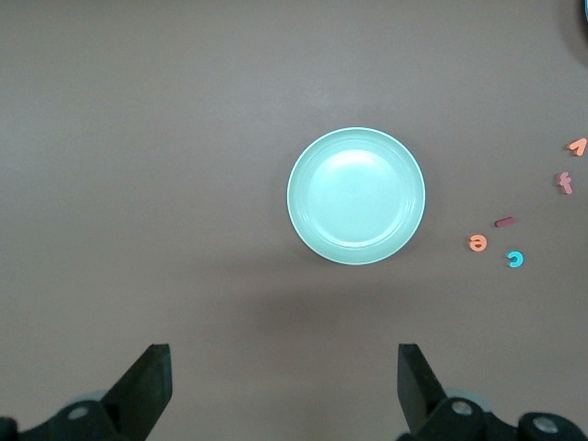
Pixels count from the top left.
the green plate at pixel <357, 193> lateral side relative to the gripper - right
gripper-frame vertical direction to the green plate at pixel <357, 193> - up
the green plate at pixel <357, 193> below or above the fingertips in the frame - above
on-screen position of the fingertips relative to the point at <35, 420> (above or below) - above
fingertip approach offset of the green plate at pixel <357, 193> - 0.409 m
